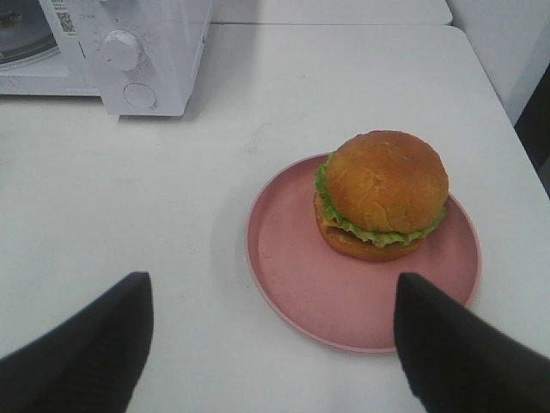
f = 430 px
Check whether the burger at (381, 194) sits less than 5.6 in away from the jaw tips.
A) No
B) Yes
A) No
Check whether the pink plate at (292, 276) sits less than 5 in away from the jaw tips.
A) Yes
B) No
B) No
